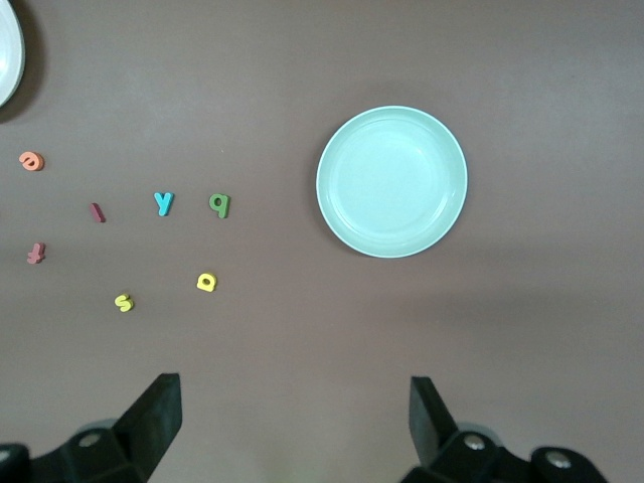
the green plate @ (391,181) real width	0.198 m
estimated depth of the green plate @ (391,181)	0.532 m
